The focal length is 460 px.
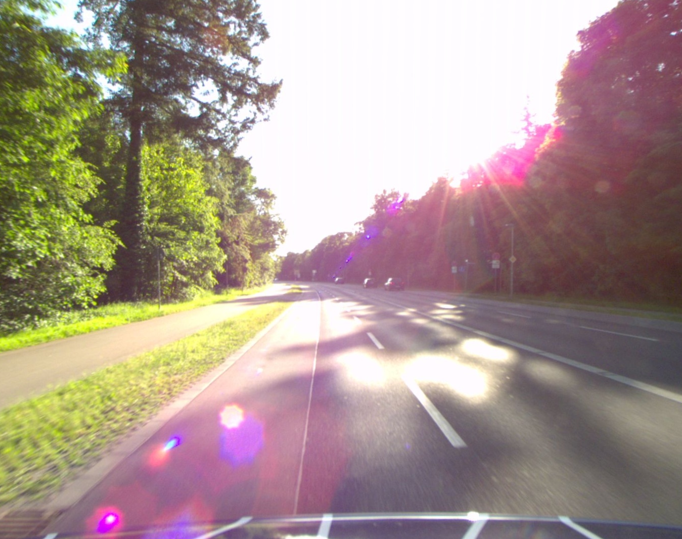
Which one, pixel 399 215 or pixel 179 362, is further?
pixel 399 215

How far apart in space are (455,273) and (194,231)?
114 feet

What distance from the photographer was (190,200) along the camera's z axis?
106 ft

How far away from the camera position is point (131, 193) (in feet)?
74.5

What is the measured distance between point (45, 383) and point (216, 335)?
5.54m

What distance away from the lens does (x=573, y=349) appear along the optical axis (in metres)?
9.88

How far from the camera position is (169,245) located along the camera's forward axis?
25.8 meters

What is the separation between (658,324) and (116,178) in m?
29.2

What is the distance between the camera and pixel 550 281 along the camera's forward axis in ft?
109

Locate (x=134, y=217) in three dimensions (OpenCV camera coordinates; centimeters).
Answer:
(-1035, -257, 2271)

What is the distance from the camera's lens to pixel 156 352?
994 cm

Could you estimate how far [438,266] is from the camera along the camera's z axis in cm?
6256

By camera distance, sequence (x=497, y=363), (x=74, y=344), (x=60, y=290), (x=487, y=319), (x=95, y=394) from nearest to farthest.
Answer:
(x=95, y=394), (x=497, y=363), (x=74, y=344), (x=60, y=290), (x=487, y=319)

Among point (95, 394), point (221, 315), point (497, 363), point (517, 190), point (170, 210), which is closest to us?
point (95, 394)

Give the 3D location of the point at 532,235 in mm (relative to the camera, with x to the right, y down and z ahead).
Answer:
(16159, -2787, 39755)

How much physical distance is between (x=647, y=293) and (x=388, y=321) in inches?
644

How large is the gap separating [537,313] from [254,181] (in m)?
55.2

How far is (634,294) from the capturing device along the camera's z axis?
25.3m

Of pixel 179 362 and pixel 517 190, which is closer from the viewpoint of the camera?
pixel 179 362

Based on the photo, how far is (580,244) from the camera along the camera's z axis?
2612cm

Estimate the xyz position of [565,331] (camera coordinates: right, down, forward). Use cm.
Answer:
(627, 175, 1306)

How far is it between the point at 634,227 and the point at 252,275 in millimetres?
43100

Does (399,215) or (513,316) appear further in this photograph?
(399,215)
